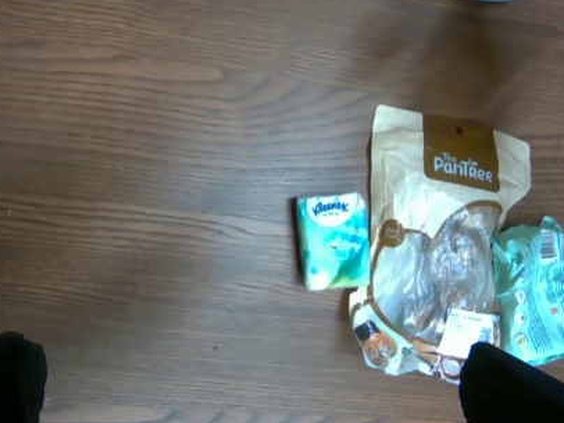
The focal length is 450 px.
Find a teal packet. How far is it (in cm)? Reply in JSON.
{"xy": [538, 308], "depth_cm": 39.2}
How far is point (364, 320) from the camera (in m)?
0.377
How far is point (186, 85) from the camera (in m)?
0.377
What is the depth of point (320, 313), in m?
0.389
